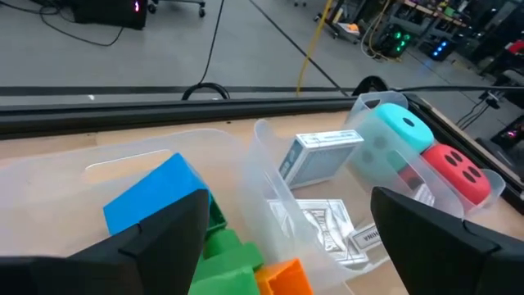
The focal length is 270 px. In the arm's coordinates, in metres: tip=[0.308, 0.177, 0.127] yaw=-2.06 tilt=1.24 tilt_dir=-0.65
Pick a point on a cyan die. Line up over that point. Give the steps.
Cyan die: at (393, 134)
Where the gripper would land: (233, 265)
Gap right in the picture ≈ 0.176 m
Gap up in the picture ≈ 0.182 m
Picture right, in the arm's axes = (cos(yaw), sin(yaw)) = (cos(-2.06), sin(-2.06)) = (-0.470, -0.883)
Picture up, in the arm's axes = (-sin(yaw), cos(yaw)) = (0.883, -0.470)
Move = gap right * picture right + gap up * picture up = 0.176 * (-0.470, -0.883) + 0.182 * (0.883, -0.470) = (0.078, -0.241) m
New position = tip + move = (0.308, 0.177) + (0.078, -0.241) = (0.386, -0.064) m
Length of the move = sqrt(0.078^2 + (-0.241)^2) = 0.253 m
Lined up before moving (within 0.02 m)? 0.253 >= 0.02, so no
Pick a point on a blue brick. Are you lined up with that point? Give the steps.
Blue brick: at (155, 201)
Where the gripper would land: (233, 265)
Gap right in the picture ≈ -0.052 m
Gap up in the picture ≈ 0.038 m
Picture right, in the arm's axes = (cos(yaw), sin(yaw)) = (cos(-2.06), sin(-2.06)) = (-0.470, -0.883)
Picture up, in the arm's axes = (-sin(yaw), cos(yaw)) = (0.883, -0.470)
Move = gap right * picture right + gap up * picture up = -0.052 * (-0.470, -0.883) + 0.038 * (0.883, -0.470) = (0.058, 0.028) m
New position = tip + move = (0.308, 0.177) + (0.058, 0.028) = (0.366, 0.205) m
Length of the move = sqrt(0.058^2 + 0.028^2) = 0.064 m
Lined up (within 0.02 m)? 0.064 >= 0.02, so no
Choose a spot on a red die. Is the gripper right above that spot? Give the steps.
Red die: at (450, 171)
Where the gripper would land: (233, 265)
Gap right in the picture ≈ 0.235 m
Gap up in the picture ≈ 0.139 m
Picture right, in the arm's axes = (cos(yaw), sin(yaw)) = (cos(-2.06), sin(-2.06)) = (-0.470, -0.883)
Picture up, in the arm's axes = (-sin(yaw), cos(yaw)) = (0.883, -0.470)
Move = gap right * picture right + gap up * picture up = 0.235 * (-0.470, -0.883) + 0.139 * (0.883, -0.470) = (0.012, -0.273) m
New position = tip + move = (0.308, 0.177) + (0.012, -0.273) = (0.320, -0.096) m
Length of the move = sqrt(0.012^2 + (-0.273)^2) = 0.273 m
Lined up (within 0.02 m)? 0.273 >= 0.02, so no
